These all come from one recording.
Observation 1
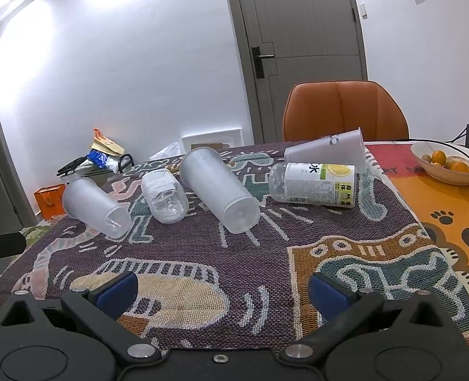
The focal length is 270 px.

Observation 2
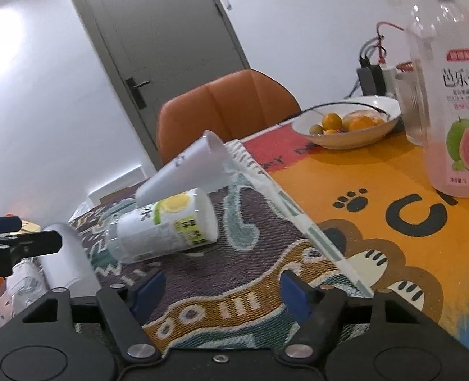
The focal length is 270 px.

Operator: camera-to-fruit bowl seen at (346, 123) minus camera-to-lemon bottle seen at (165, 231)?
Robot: 14.1 centimeters
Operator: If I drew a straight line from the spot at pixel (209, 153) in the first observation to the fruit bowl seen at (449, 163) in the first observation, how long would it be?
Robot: 48.9 centimeters
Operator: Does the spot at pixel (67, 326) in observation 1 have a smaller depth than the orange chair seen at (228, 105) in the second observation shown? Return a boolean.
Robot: true
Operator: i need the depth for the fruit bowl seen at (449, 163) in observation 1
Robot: 42.3 centimeters
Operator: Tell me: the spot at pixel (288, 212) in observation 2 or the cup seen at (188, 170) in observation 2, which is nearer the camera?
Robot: the spot at pixel (288, 212) in observation 2
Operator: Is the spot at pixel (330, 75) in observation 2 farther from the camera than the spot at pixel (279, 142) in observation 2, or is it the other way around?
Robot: the spot at pixel (330, 75) in observation 2
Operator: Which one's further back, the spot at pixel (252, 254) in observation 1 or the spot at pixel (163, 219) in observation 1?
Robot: the spot at pixel (163, 219) in observation 1
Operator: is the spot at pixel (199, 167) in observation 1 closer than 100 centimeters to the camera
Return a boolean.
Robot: true
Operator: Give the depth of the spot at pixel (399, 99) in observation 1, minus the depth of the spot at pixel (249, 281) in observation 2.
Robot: 98.7 centimeters
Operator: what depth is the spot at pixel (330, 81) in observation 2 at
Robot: 96.1 centimeters
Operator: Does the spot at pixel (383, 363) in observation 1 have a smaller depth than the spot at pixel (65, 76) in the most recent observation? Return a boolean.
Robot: true
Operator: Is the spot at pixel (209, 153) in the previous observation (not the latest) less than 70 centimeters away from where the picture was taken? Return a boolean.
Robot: true
